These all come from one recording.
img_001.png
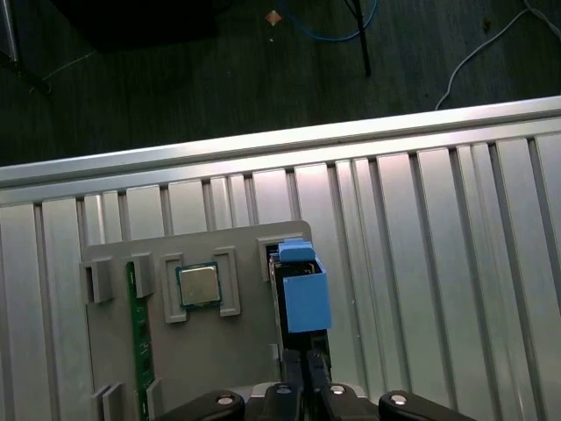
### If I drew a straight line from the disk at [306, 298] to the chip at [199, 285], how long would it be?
around 159 mm

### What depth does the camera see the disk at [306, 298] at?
around 162 mm

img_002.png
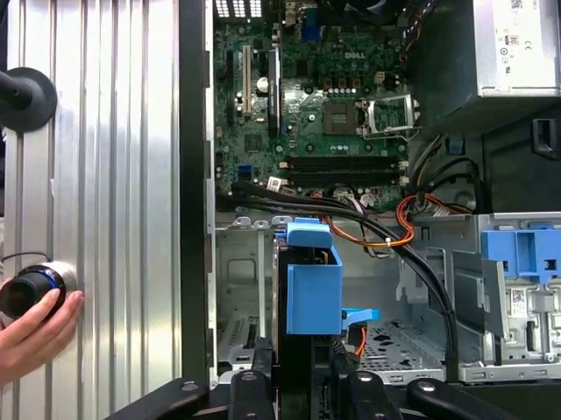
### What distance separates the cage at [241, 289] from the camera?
around 439 mm

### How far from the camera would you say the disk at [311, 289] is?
around 123 mm

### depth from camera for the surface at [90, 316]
around 435 mm

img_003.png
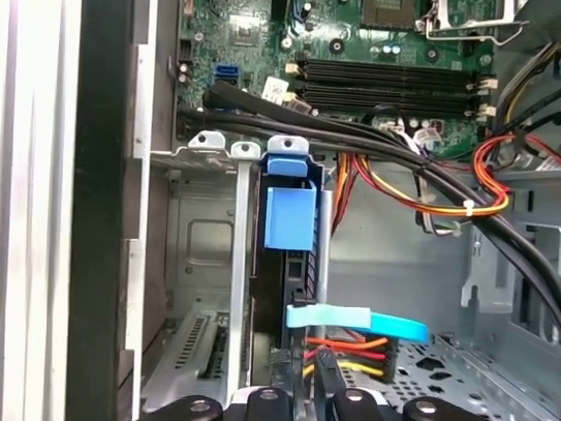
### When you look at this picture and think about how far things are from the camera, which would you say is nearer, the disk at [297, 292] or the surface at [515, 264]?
the disk at [297, 292]

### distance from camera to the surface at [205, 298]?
around 328 mm

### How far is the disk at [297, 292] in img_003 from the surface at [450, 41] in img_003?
around 251 mm

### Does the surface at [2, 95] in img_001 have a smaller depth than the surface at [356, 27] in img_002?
no

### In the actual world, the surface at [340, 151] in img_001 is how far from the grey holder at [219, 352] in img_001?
around 214 mm

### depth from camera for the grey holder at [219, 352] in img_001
around 305 mm

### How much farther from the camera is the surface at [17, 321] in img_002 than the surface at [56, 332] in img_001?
62 mm

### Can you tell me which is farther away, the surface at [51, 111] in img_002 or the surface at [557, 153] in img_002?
the surface at [51, 111] in img_002

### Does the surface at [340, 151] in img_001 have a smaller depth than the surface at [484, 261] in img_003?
no

